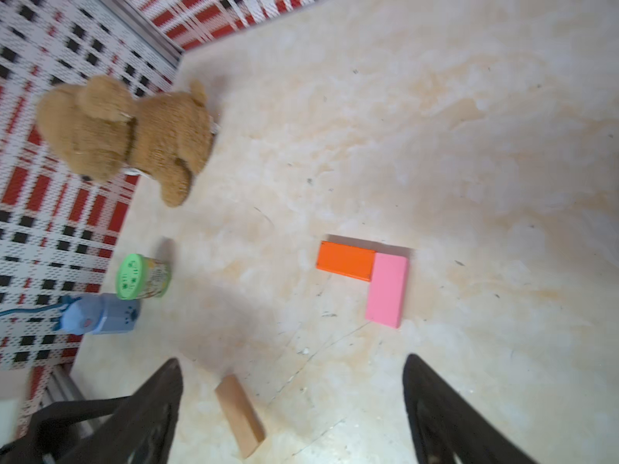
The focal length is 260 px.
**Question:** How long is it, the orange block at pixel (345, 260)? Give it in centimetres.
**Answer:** Roughly 5.7 centimetres

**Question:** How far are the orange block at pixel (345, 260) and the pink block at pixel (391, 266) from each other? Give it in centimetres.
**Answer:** Roughly 4.5 centimetres

